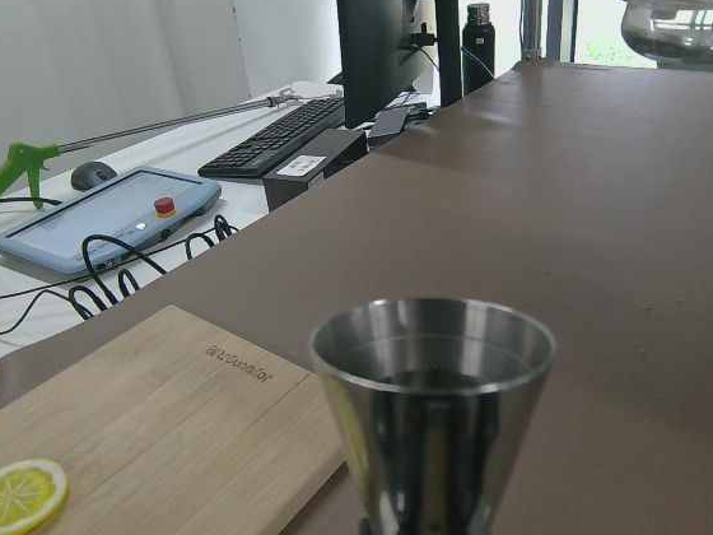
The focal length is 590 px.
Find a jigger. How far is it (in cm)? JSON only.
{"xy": [448, 400], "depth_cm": 9.4}
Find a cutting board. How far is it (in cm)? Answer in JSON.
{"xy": [182, 429], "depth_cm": 40.5}
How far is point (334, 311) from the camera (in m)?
0.539
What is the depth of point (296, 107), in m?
1.438
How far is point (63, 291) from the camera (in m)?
0.777
